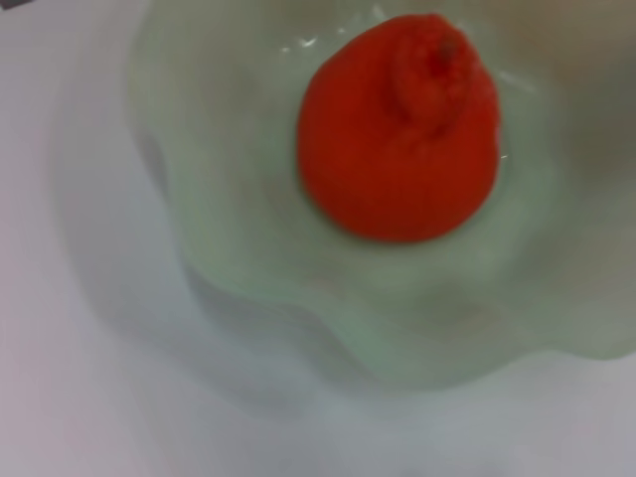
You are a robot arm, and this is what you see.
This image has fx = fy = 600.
Operator: I need the depth offset of the spot at 264,71 relative to the spot at 229,222, please.
Robot: 4.1cm.
Operator: The spot at 589,224 further away than the spot at 427,85? Answer yes or no.
Robot: Yes.
Operator: Need depth of the spot at 401,128 from the camera.
Robot: 21.1cm.
Operator: please estimate depth for the spot at 515,61
Robot: 28.3cm.
Operator: Camera distance of the spot at 119,81?
Robot: 27.5cm.
